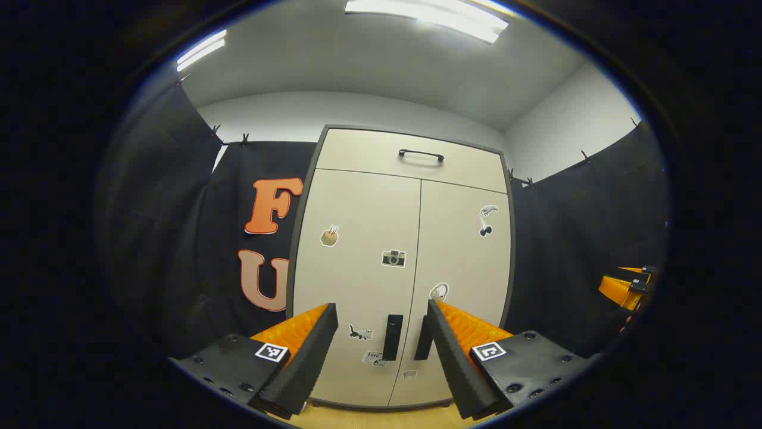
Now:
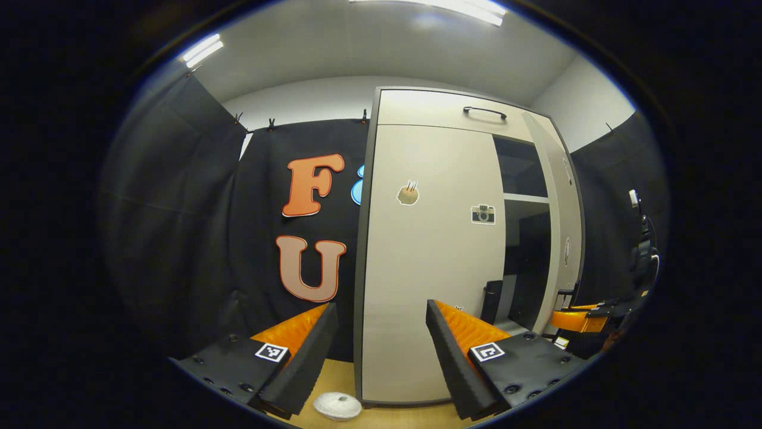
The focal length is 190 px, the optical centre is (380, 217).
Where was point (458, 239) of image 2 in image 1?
[367, 277]
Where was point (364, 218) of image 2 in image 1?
[294, 254]
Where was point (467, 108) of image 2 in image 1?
[402, 151]
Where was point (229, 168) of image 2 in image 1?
[202, 180]
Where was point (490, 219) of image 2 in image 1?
[400, 263]
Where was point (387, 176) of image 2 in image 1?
[315, 218]
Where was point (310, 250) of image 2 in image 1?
[266, 265]
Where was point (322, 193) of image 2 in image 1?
[281, 214]
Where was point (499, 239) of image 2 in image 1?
[406, 280]
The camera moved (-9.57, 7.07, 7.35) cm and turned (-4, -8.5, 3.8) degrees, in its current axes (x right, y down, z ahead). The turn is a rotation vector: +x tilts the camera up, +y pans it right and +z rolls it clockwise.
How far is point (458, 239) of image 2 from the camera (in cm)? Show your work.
Same point in image 1: (367, 277)
Lens distortion: too large to triangulate
Estimated depth ≈ 30.7 cm
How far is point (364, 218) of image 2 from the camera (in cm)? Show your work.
Same point in image 1: (294, 254)
Lens distortion: too large to triangulate
Estimated depth ≈ 33.2 cm
